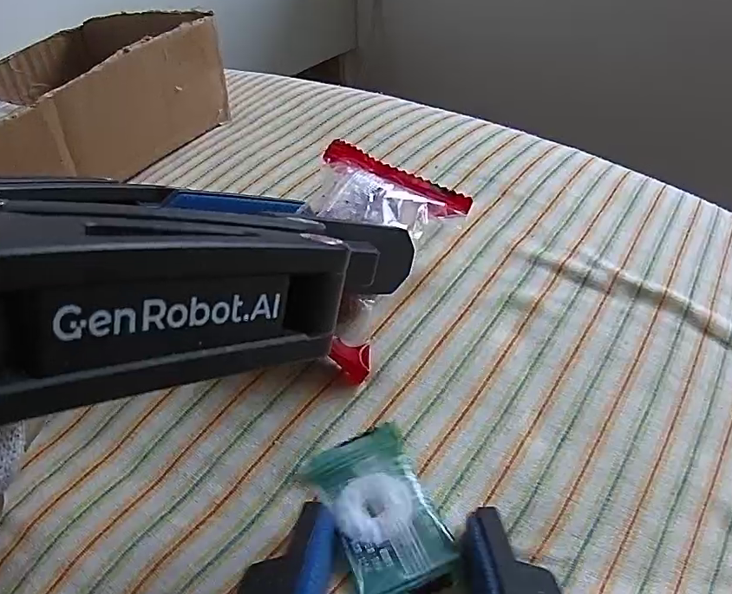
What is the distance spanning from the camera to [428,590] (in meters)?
0.106

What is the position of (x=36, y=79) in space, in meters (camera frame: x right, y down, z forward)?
(-0.233, -0.166, 0.307)

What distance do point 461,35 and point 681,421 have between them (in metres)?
0.657

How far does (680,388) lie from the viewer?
0.144 m

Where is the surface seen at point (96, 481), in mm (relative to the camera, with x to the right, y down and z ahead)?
(-76, 48, 129)

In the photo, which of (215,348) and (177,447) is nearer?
(215,348)

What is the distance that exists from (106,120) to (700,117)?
608 millimetres

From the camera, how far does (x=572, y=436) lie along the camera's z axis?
134 mm

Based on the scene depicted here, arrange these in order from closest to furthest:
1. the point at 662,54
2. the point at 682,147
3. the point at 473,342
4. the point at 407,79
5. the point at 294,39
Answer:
1. the point at 473,342
2. the point at 662,54
3. the point at 682,147
4. the point at 294,39
5. the point at 407,79

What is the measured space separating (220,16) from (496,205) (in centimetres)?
50.2

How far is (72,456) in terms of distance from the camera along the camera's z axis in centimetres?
13.5

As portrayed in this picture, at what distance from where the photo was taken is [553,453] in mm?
131

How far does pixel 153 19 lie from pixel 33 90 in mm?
111

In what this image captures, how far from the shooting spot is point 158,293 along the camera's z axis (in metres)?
0.063

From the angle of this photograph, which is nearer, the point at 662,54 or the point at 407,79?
the point at 662,54

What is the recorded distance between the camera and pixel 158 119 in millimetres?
240

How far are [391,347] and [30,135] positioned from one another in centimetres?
17.0

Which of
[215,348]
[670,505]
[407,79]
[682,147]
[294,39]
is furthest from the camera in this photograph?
[407,79]

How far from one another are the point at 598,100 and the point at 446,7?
0.235 metres

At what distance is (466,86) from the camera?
0.706m

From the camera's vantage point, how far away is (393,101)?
289mm

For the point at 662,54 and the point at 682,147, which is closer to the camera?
the point at 662,54

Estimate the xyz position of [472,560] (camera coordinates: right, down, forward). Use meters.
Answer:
(0.022, 0.054, 0.099)
